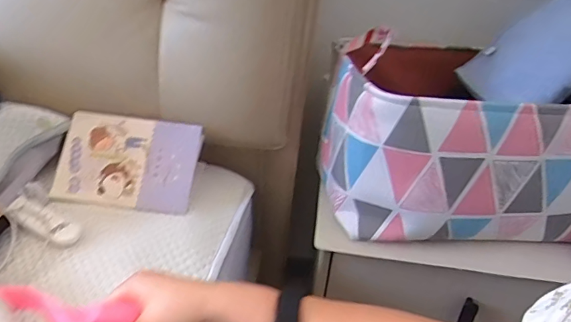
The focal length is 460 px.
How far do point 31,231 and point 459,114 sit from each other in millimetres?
568

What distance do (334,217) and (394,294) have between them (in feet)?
0.544

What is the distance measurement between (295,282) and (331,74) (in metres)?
0.629

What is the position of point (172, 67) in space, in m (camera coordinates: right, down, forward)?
(-0.166, -0.137, 0.673)

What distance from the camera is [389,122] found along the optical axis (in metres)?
0.589

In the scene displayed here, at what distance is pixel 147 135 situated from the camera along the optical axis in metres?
0.707

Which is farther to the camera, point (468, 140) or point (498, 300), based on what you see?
point (498, 300)

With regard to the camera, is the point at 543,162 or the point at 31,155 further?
the point at 31,155

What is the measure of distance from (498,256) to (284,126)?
37.8 cm

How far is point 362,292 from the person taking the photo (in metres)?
0.745

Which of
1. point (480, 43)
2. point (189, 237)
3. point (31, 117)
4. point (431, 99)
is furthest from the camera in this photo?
point (480, 43)

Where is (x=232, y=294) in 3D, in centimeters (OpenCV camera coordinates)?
(-4.8, 12.3, 42.1)

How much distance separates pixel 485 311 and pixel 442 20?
0.498 metres

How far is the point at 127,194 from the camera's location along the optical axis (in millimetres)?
674

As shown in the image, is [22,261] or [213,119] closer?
[22,261]

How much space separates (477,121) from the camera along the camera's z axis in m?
0.572

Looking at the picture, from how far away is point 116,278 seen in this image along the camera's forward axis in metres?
0.547

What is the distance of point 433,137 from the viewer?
22.88 inches

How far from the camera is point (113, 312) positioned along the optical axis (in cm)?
41.8

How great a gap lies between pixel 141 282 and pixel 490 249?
50.6cm

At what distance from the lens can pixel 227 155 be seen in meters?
0.803

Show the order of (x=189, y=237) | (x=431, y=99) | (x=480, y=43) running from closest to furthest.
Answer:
(x=431, y=99)
(x=189, y=237)
(x=480, y=43)

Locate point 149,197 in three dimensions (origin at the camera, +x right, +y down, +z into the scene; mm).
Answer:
(-200, 54, 674)
